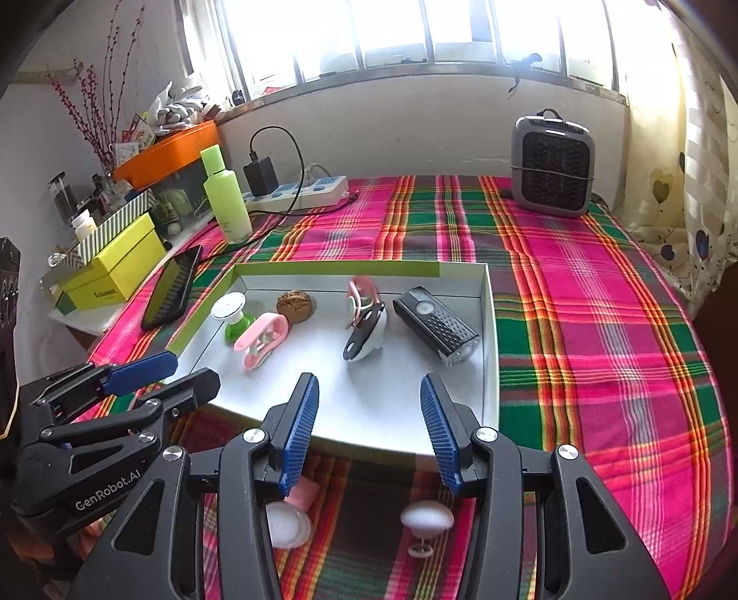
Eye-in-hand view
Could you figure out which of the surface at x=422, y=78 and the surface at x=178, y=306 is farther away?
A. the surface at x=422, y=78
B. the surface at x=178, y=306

A. the surface at x=422, y=78

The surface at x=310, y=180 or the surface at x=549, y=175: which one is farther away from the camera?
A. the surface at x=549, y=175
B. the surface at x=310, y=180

B. the surface at x=310, y=180

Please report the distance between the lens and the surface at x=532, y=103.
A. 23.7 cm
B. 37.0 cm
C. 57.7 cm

B. 37.0 cm

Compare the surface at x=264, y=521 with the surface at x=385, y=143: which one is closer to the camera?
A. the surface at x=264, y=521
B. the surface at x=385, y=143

A. the surface at x=264, y=521

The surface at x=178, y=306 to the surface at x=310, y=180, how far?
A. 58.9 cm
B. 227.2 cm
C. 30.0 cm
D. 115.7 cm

C. 30.0 cm

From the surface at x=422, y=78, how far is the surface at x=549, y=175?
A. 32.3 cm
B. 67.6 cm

A. 32.3 cm

